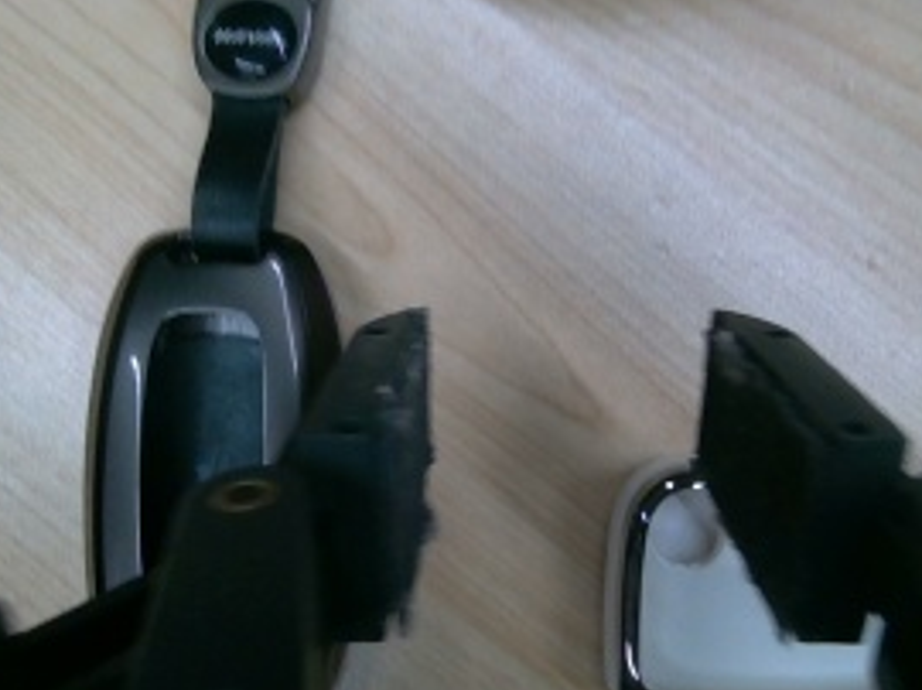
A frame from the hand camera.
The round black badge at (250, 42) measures 1.5 centimetres across.
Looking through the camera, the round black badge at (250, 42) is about 12.6 centimetres away.
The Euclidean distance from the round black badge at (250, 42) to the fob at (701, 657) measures 12.9 centimetres.
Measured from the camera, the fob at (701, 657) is 12.5 centimetres away.
